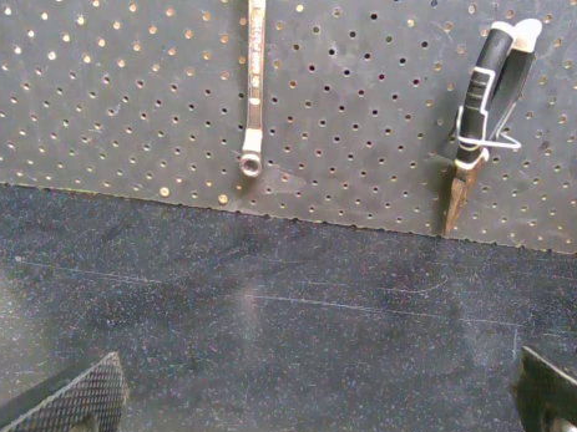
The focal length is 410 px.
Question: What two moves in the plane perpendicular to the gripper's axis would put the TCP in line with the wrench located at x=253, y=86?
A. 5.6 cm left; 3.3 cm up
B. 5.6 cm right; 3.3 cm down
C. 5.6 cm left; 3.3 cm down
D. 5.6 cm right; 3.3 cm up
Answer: A

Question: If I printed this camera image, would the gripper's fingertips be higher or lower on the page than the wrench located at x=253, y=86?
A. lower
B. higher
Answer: A

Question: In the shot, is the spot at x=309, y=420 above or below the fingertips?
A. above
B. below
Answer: B

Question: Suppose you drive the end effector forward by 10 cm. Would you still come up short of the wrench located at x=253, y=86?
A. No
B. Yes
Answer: B

